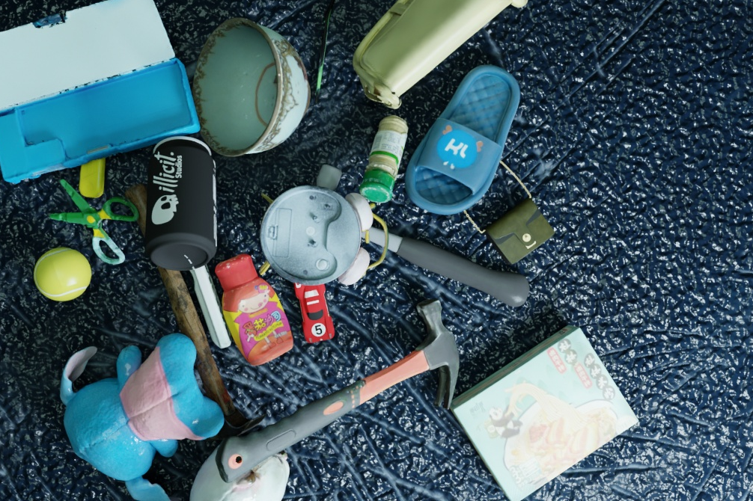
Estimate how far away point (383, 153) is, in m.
0.835
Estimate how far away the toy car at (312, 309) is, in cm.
87.2
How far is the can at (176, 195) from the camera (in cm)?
81.0
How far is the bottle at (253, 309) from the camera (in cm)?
85.2
